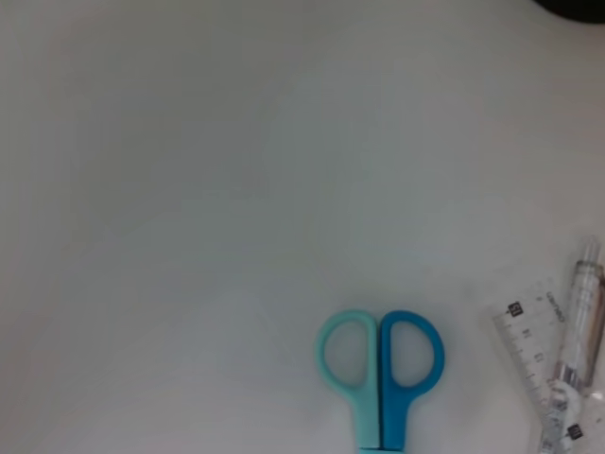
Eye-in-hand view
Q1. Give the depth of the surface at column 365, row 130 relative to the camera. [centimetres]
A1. It's about 26.5 centimetres away.

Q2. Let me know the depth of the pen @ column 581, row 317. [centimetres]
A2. 23.4 centimetres from the camera.

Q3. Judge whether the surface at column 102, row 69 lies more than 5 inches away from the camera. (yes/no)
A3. Yes

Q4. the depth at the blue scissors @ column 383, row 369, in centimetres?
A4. Around 23.6 centimetres.

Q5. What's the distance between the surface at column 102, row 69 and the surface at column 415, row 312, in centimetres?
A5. approx 18.9 centimetres

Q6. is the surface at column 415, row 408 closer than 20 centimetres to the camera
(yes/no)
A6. No

